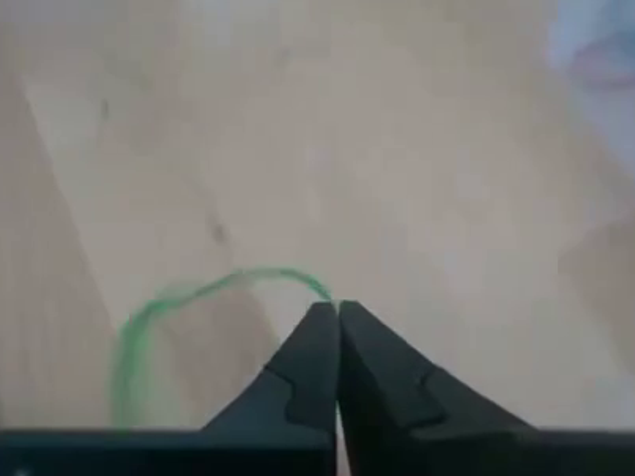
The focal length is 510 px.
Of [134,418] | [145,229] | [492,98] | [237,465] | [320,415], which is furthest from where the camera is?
[492,98]

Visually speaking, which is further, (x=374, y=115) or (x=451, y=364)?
(x=374, y=115)

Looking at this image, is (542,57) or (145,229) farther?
(542,57)

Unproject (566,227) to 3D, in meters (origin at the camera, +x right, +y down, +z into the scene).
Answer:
(0.082, -0.003, 0.177)

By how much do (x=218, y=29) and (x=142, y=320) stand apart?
118mm

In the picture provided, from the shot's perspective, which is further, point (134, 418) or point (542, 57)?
point (542, 57)

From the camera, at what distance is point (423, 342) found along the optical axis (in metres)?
0.161

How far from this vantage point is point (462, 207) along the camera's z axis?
0.584ft

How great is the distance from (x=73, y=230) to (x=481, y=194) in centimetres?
14.1

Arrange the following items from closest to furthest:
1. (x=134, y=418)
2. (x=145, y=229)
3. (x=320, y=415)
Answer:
(x=320, y=415) < (x=134, y=418) < (x=145, y=229)

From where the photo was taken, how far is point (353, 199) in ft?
0.583

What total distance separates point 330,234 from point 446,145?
0.177ft

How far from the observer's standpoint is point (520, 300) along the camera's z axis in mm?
167

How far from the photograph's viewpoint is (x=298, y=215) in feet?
0.574

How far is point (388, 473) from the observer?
67mm

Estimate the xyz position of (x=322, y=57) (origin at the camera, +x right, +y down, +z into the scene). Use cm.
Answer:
(0.1, -6.9, 19.8)

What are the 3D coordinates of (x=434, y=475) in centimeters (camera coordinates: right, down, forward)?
(1.2, 2.5, 5.3)

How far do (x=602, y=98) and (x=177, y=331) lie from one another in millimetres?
172

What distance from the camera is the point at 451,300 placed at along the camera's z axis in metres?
0.166

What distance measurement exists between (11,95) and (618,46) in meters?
0.232

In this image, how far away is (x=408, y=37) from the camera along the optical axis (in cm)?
20.3

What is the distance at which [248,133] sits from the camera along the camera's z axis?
0.186 m

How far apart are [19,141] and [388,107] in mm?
137
